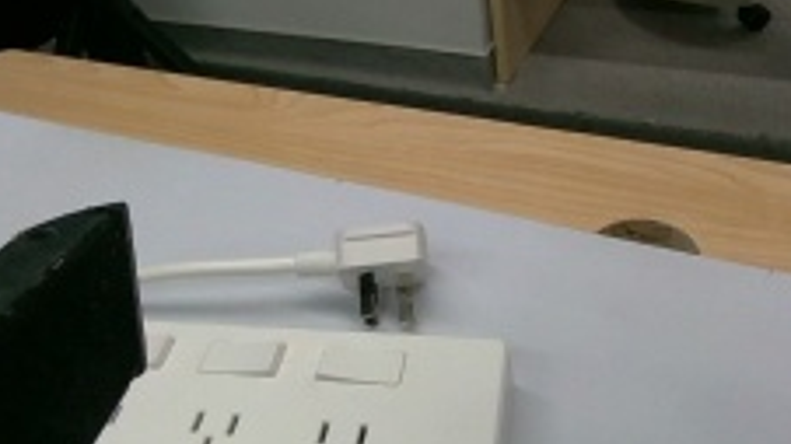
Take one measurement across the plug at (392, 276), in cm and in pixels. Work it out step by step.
Actual span ≈ 3.3 cm
Edges: (341, 276), (425, 276)
Span in the image = 425 - 341 = 84 px
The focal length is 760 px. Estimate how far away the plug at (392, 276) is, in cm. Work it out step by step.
Distance from the camera = focal length * actual span / span in the image = 760 * 3.3 / 84 = 29.9 cm
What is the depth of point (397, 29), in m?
1.607
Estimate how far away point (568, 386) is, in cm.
27.0
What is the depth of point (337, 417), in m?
0.242
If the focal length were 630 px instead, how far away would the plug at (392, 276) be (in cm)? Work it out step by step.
Distance from the camera = focal length * actual span / span in the image = 630 * 3.3 / 84 = 24.8 cm
